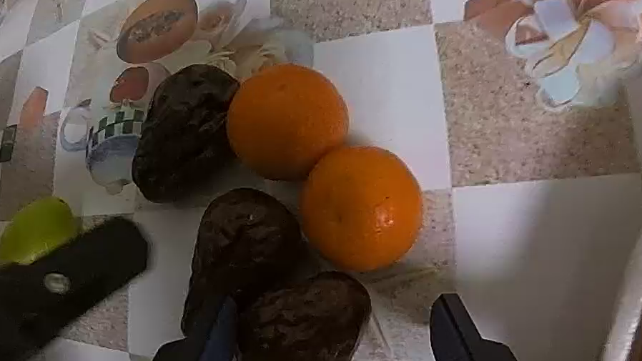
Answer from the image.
the orange at [361, 201] width estimate: 0.034 m.
the big green fruit at [43, 224] vs the orange at [361, 201] closest: The orange.
spatial distance the orange at [361, 201] to the big green fruit at [43, 224]: 0.142 m.
